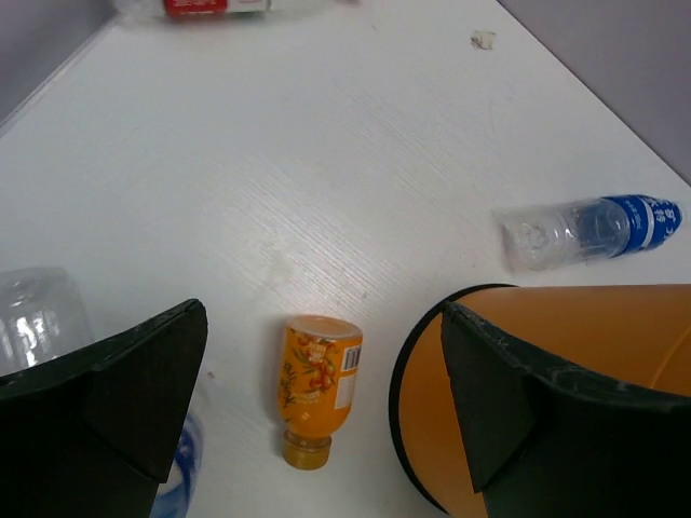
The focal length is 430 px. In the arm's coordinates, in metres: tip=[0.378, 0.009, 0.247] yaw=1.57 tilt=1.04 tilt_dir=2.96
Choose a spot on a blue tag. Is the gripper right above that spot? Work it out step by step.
Blue tag: pixel (653, 218)
Going straight down, the gripper lands at: (257, 313)
Offset right in the picture ≈ 0.372 m
Offset up in the picture ≈ 0.091 m
Picture right, in the arm's axes = (cos(yaw), sin(yaw)) = (cos(1.57), sin(1.57)) = (0.001, 1.000)
Picture up, in the arm's axes = (-sin(yaw), cos(yaw)) = (-1.000, 0.001)
Move = offset right × picture right + offset up × picture up = 0.372 × (0.001, 1.000) + 0.091 × (-1.000, 0.001) = (-0.091, 0.372) m
New position = tip + move = (0.378, 0.009) + (-0.091, 0.372) = (0.287, 0.381) m
Distance to move = √((-0.091)² + 0.372²) = 0.383 m
Lined up (within 0.02 m)? 0.383 ≥ 0.02, so no
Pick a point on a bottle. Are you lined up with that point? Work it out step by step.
Bottle: pixel (322, 345)
Going straight down, the gripper lands at: (257, 313)
Offset right in the picture ≈ 0.040 m
Offset up in the picture ≈ -0.024 m
Picture right, in the arm's axes = (cos(yaw), sin(yaw)) = (cos(1.57), sin(1.57)) = (0.001, 1.000)
Picture up, in the arm's axes = (-sin(yaw), cos(yaw)) = (-1.000, 0.001)
Move = offset right × picture right + offset up × picture up = 0.040 × (0.001, 1.000) + (-0.024) × (-1.000, 0.001) = (0.024, 0.040) m
New position = tip + move = (0.378, 0.009) + (0.024, 0.040) = (0.402, 0.049) m
Distance to move = √(0.024² + 0.040²) = 0.047 m
Lined up (within 0.02 m)? 0.047 ≥ 0.02, so no
